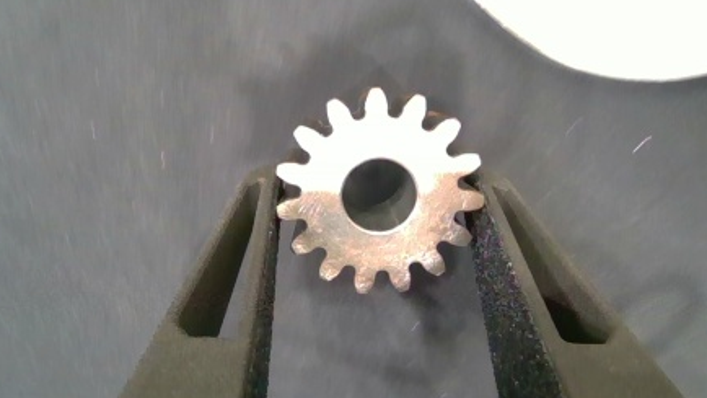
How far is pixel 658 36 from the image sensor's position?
143 millimetres

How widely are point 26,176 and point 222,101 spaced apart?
0.060m

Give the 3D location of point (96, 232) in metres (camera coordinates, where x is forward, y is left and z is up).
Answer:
(0.150, 0.075, -0.010)

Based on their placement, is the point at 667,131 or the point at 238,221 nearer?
the point at 238,221

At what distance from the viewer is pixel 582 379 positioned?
0.073 meters

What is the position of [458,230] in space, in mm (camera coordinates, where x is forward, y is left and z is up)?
(120, -23, -7)

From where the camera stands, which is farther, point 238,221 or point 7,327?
point 7,327

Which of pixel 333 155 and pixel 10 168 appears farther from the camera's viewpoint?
pixel 10 168

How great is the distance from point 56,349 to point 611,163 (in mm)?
174

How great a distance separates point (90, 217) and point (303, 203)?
7.2 centimetres

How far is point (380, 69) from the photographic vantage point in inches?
5.72

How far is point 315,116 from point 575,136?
0.074 meters

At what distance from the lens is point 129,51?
14.0 cm

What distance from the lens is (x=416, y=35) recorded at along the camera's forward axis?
0.472ft

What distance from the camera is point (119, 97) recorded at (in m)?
0.142

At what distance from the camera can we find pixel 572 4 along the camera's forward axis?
14.0 centimetres

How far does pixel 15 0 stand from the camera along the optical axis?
135 millimetres
